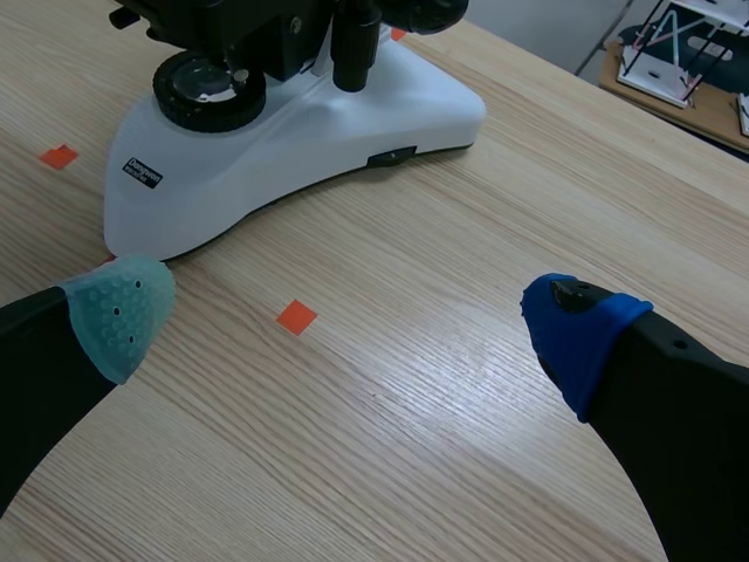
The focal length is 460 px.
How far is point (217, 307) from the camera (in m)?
0.291
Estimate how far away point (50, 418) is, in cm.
8.3
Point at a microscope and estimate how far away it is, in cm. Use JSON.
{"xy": [287, 94], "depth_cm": 28.6}
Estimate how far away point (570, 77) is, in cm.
46.5
